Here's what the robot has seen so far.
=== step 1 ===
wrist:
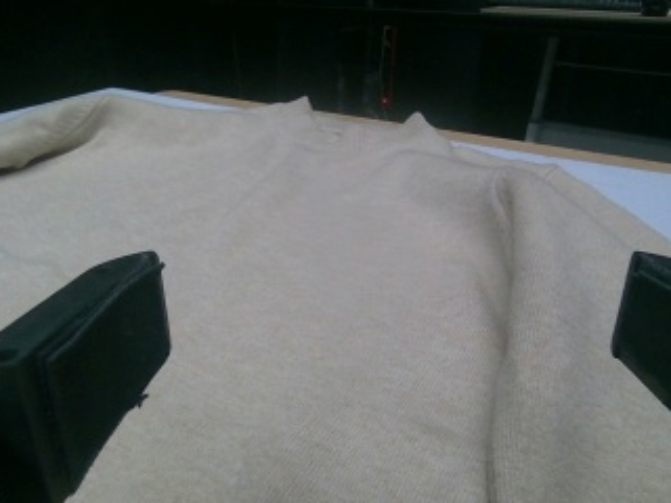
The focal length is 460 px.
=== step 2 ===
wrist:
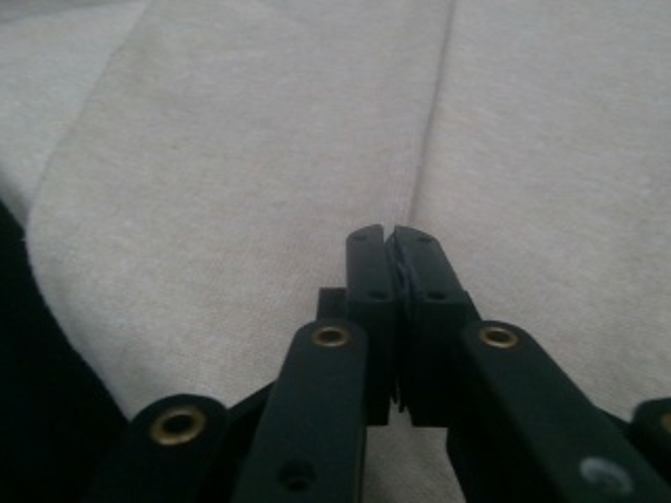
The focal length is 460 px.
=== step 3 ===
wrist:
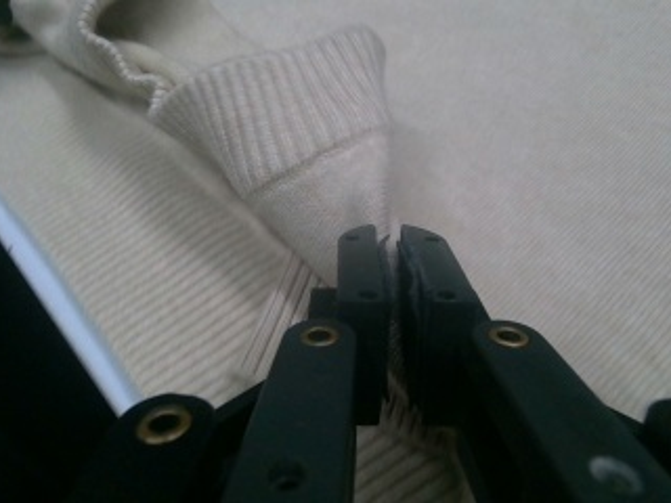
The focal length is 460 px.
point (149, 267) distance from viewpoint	6.0 in.
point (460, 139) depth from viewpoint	7.6 in.
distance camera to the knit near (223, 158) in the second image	6.2 in.
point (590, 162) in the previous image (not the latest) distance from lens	5.4 in.
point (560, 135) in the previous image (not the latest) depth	5.8 in.
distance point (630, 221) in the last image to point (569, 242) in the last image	1.0 in.
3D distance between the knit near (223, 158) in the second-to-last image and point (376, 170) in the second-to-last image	2.1 in.
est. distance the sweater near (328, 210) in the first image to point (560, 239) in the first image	6.0 in.
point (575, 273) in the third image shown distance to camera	5.8 in.
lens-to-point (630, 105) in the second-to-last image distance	5.9 in.
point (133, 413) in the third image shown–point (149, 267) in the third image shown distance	3.9 in.
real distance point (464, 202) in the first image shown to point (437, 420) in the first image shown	6.0 in.
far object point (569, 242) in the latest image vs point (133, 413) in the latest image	Point (569, 242) in the latest image.
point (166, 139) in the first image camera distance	16.5 in.
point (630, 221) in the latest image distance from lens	6.3 in.
